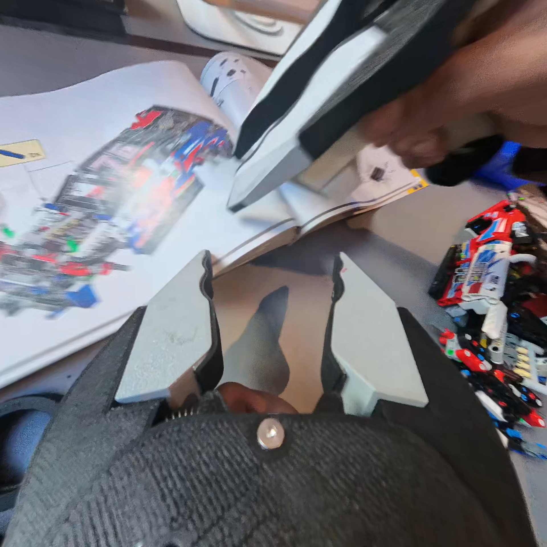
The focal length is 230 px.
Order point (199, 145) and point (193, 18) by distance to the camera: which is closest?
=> point (199, 145)
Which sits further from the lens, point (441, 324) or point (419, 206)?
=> point (419, 206)
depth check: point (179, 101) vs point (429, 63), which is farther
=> point (179, 101)
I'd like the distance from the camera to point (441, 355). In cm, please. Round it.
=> 7 cm
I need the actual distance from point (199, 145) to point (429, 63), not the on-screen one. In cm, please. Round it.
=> 15 cm
